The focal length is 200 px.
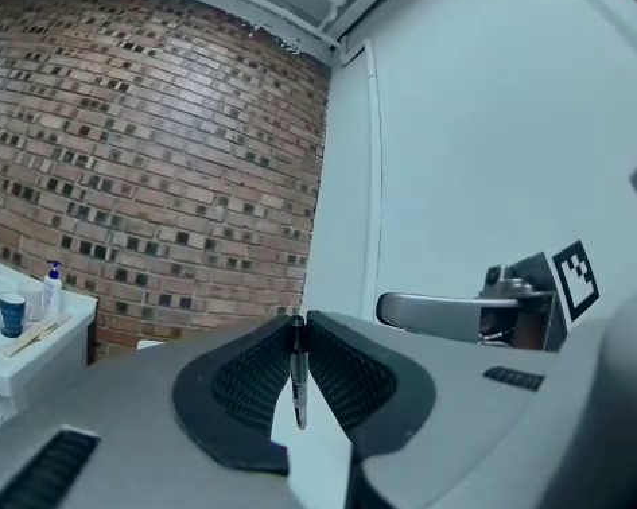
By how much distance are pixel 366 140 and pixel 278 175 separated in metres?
0.430

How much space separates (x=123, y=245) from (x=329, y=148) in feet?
3.377

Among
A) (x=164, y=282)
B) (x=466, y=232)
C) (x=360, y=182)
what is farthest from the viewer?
(x=360, y=182)

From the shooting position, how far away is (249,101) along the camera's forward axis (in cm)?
76.1

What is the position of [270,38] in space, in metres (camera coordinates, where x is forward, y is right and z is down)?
(0.780, -0.259, -1.289)

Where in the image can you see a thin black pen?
[298, 379]

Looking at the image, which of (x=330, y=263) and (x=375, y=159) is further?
(x=330, y=263)

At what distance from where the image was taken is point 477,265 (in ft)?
1.436

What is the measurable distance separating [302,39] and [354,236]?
140.4 centimetres

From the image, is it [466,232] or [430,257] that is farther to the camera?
[430,257]

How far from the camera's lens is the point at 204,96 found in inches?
24.88

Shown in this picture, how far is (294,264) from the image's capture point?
0.946 m

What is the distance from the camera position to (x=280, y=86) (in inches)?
33.56

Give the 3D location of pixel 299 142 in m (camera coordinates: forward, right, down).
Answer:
(0.938, -0.089, -0.578)

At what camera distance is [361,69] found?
0.829 meters

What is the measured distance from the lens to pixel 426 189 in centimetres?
55.9

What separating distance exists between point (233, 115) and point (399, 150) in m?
0.724

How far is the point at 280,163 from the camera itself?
34.69 inches
